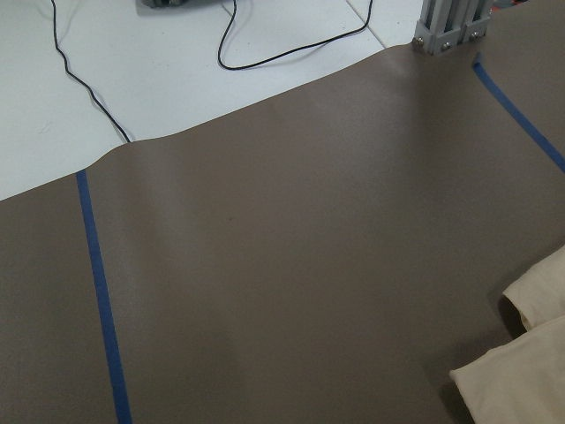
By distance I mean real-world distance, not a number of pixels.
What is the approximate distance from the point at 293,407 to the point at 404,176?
8.17 inches

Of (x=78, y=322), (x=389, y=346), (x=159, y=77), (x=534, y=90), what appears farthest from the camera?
(x=159, y=77)

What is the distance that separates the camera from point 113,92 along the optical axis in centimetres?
59.9

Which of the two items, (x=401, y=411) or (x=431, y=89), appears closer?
(x=401, y=411)

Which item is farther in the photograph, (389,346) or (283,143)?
(283,143)

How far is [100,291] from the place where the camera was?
1.113ft

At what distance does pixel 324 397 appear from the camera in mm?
282

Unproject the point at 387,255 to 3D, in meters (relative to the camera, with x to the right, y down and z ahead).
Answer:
(0.082, 0.033, 0.325)

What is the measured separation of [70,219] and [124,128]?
0.730 ft

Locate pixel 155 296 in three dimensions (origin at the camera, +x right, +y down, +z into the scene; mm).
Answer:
(-103, 66, 331)

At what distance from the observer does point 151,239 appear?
35.6 cm

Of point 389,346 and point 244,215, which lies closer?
point 389,346

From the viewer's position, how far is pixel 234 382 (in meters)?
0.293

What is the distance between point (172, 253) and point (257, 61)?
0.356 m

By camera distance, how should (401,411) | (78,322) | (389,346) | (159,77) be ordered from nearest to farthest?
(401,411) → (389,346) → (78,322) → (159,77)

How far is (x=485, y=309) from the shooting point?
0.975ft

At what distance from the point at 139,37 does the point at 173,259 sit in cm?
45.9

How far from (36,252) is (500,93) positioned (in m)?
0.451

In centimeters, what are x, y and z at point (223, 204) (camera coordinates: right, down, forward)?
(-5.3, -0.9, 36.5)

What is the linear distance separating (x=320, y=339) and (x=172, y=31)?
551 millimetres

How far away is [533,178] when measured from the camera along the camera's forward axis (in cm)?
34.3

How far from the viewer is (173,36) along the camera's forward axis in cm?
64.0

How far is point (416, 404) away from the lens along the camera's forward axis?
0.273 metres
